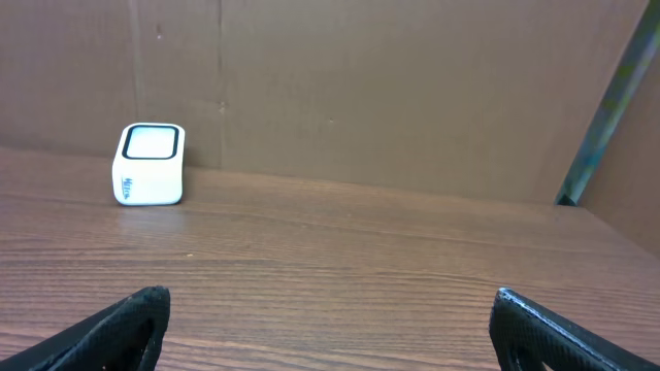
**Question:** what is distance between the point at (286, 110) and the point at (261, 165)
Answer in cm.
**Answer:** approximately 11.8 centimeters

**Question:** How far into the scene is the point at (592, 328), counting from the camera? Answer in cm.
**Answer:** approximately 36.9 centimeters

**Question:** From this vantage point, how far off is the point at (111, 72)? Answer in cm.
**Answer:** approximately 57.7 centimeters

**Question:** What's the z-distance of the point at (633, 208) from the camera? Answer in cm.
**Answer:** approximately 59.3 centimeters

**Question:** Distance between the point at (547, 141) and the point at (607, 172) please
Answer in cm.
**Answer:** approximately 13.8 centimeters

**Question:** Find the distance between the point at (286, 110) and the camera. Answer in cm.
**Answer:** approximately 60.8 centimeters

